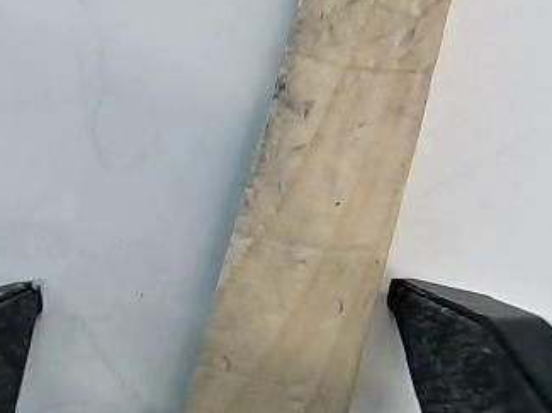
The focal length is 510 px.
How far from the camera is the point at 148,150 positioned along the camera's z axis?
0.353ft

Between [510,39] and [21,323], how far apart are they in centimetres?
11.5

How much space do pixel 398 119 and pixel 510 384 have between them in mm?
54

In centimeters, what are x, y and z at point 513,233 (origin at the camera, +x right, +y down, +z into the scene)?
(4.8, 0.6, 11.3)

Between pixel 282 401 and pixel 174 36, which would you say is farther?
pixel 174 36

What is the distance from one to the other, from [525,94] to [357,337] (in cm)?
6.6

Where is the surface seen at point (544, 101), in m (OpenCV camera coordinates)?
(0.055, -0.021, 0.120)

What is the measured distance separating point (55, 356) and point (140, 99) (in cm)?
5.6

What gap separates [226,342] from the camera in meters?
0.09

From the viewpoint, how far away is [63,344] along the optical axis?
9.6 cm

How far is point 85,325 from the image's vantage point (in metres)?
0.10

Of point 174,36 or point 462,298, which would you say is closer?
point 462,298

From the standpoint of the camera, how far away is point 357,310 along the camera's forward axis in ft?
0.30

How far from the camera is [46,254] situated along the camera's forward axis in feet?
0.33

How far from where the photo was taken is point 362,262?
0.307 ft

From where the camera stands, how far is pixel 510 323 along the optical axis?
7.2cm

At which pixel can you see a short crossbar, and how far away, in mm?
(335, 194), 99 mm
